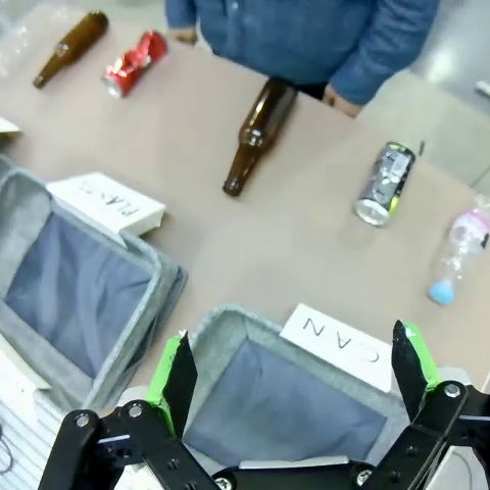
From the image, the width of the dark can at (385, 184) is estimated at 0.048 meters.
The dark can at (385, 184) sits 0.475 meters from the camera.
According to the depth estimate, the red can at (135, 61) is 0.529 meters from the camera.
